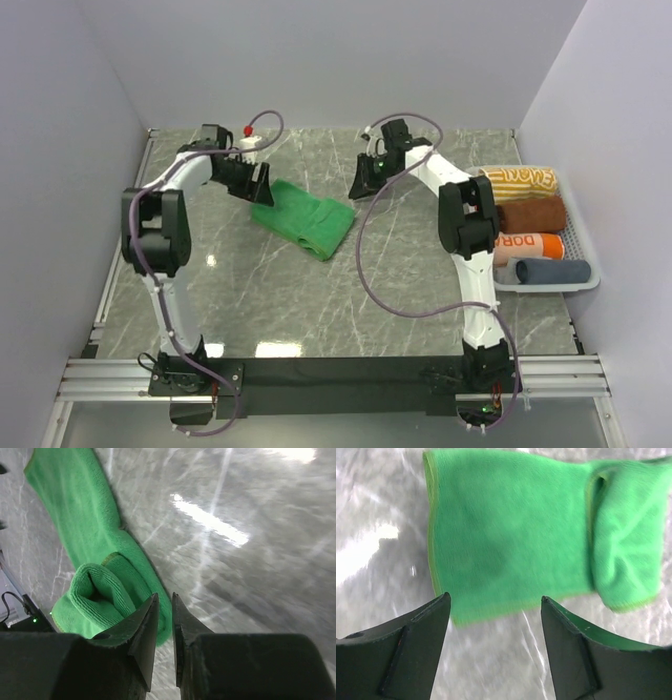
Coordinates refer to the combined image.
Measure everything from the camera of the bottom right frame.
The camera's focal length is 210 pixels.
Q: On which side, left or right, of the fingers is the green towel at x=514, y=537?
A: Relative to the end effector, the green towel at x=514, y=537 falls on the right.
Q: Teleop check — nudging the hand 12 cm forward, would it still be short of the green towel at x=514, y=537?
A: No.
